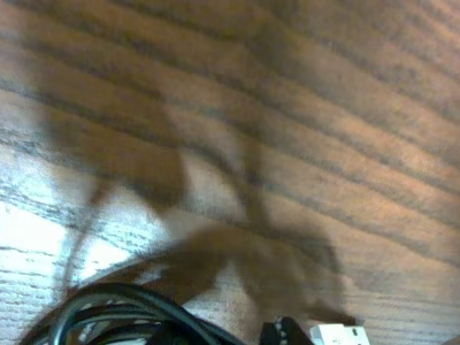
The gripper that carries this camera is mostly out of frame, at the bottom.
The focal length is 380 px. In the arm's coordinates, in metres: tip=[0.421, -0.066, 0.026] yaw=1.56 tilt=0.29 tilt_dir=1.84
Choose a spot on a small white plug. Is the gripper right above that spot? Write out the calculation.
Small white plug: at (339, 340)
Spot straight below the gripper: (198, 271)
Error right in the image ~ 0.054 m
Error up in the image ~ -0.034 m
Image right, in the arm's axes = (cos(yaw), sin(yaw)) = (cos(1.56), sin(1.56)) = (0.011, 1.000)
Image up, in the arm's axes = (-sin(yaw), cos(yaw)) = (-1.000, 0.011)
Move = error right * image right + error up * image up = 0.054 * (0.011, 1.000) + (-0.034) * (-1.000, 0.011) = (0.035, 0.054) m
Target = tip + move = (0.421, -0.066) + (0.035, 0.054) = (0.456, -0.012) m
Distance to move = sqrt(0.035**2 + 0.054**2) = 0.064 m
Lined up (within 0.02 m)? 0.064 >= 0.02, so no
